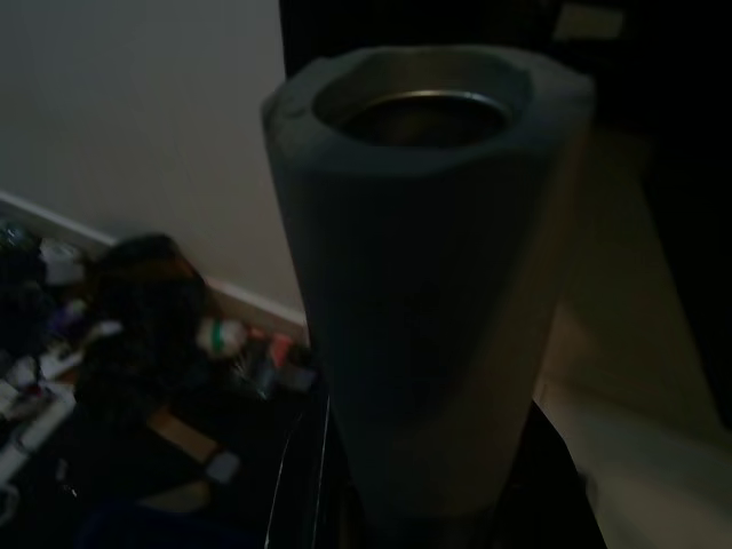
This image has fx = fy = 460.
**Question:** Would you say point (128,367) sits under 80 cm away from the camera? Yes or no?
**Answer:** yes

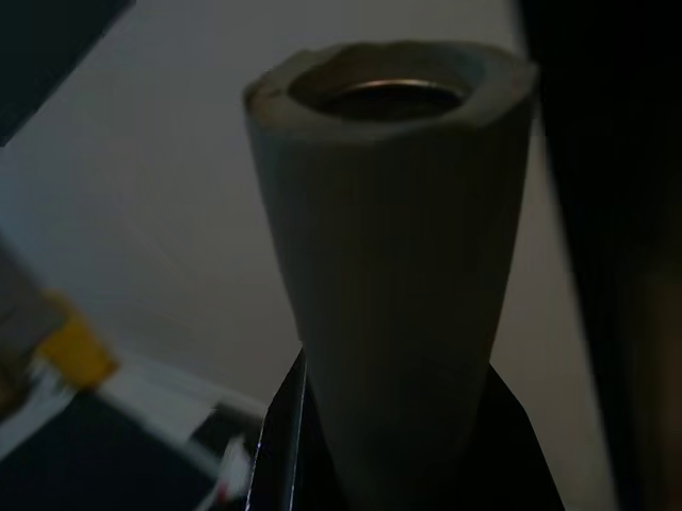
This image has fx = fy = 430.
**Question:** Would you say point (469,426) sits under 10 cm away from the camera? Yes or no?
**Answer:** yes

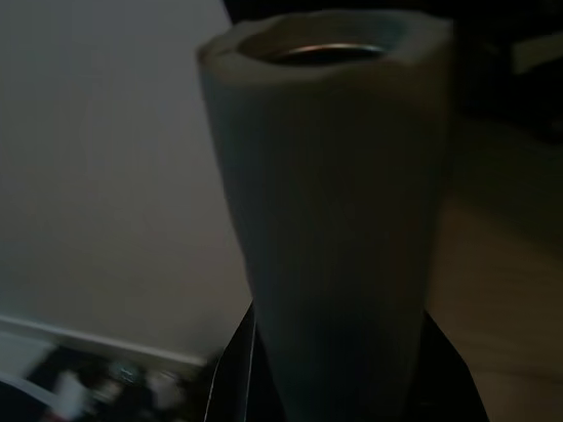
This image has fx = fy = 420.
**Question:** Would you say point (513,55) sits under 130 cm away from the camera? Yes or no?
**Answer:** yes

